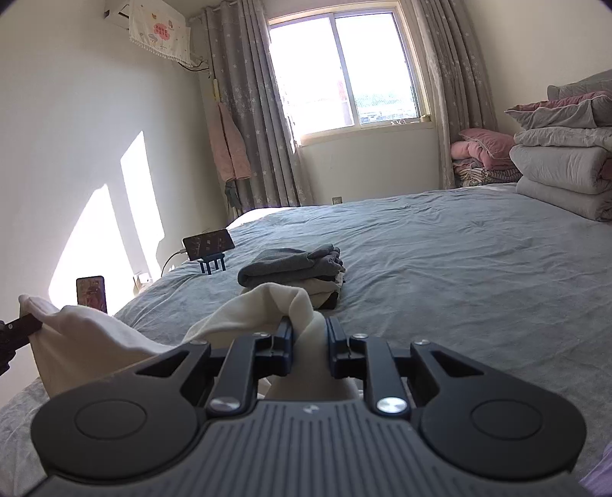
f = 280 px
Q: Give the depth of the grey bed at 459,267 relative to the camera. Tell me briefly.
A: About 0.53 metres.
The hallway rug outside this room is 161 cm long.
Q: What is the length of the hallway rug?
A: The hallway rug is 161 cm long.
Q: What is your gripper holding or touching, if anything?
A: A piece of cream fabric
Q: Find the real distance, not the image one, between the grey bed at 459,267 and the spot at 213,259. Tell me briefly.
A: 0.65 metres
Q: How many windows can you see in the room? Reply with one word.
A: One
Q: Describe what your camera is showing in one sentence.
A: A black gripper is in front of a large bed with a grey sheet in a sunlit bedroom, with folded clothes on the bed, stacked bedding to the right and a curtained window behind.
